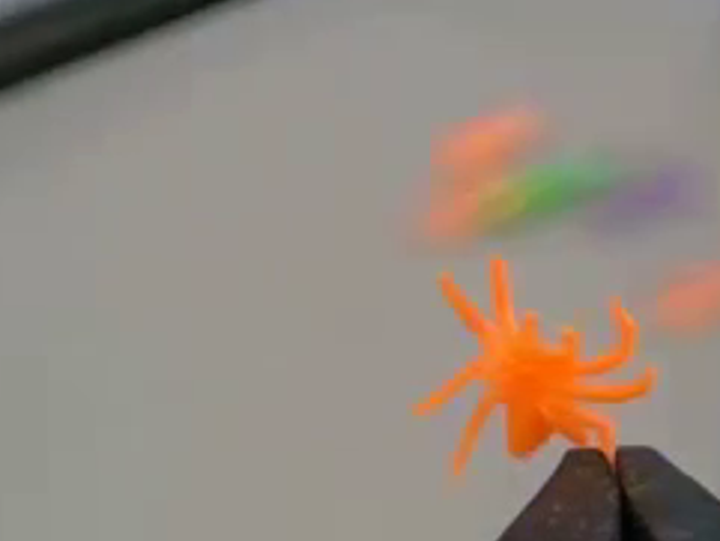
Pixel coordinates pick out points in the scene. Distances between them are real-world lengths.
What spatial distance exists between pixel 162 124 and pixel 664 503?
10.94 inches

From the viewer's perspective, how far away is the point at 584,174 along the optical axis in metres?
0.37

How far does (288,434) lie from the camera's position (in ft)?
0.91

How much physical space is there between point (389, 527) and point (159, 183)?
133 millimetres

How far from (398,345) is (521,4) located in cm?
18.9

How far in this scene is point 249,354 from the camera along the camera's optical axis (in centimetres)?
29.1

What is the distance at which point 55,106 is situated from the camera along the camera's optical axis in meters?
0.33

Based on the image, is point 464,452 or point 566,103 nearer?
point 464,452

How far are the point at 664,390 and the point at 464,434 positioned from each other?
2.98 inches

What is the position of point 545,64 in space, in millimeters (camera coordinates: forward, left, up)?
(399, -77, 85)

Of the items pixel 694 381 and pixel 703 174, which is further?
pixel 703 174

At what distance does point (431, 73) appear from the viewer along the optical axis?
0.38 m

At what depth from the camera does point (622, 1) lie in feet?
1.44

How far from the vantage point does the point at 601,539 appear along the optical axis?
0.255ft

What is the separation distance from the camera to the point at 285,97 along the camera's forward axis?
356mm

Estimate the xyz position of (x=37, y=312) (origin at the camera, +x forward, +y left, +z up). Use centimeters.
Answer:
(28.6, 8.9, -1.2)

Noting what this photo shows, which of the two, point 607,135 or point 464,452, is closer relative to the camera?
point 464,452

